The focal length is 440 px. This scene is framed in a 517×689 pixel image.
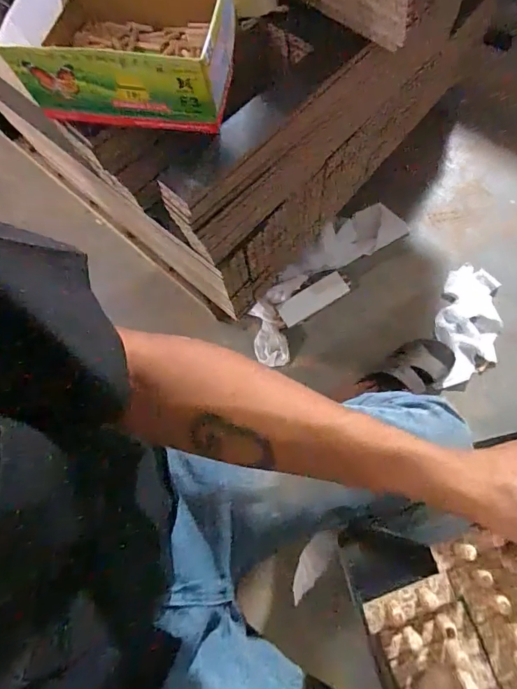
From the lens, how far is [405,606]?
28.7cm

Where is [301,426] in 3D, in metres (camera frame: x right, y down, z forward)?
(0.032, 0.053, 0.312)

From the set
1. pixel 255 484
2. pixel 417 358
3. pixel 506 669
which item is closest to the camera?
pixel 506 669

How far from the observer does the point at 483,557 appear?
0.954ft

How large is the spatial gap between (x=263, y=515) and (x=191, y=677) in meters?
0.152

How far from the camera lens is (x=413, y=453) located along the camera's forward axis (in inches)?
11.36

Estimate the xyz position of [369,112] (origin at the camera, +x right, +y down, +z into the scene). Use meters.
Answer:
(0.210, -0.437, 0.747)

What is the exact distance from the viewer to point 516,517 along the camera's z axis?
0.865 ft

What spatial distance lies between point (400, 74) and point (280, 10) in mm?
246

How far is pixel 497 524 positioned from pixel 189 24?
700mm

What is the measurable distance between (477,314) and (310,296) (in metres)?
0.400

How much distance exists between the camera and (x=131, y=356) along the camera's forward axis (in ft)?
1.088

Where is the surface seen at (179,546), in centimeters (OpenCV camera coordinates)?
(-7.5, 19.8, 49.5)

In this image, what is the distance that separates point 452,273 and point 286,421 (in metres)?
0.878

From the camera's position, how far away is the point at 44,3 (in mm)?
516

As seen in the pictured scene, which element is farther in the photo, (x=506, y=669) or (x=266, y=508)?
(x=266, y=508)

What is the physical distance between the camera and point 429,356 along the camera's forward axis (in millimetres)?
992

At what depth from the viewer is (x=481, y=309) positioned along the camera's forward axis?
99.6 cm

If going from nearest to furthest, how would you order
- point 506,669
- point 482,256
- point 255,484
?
point 506,669 < point 255,484 < point 482,256

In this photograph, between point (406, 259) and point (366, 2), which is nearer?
point (366, 2)

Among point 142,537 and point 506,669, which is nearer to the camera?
point 506,669

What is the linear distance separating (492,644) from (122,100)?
2.063 feet

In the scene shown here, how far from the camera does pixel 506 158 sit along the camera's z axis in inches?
44.82
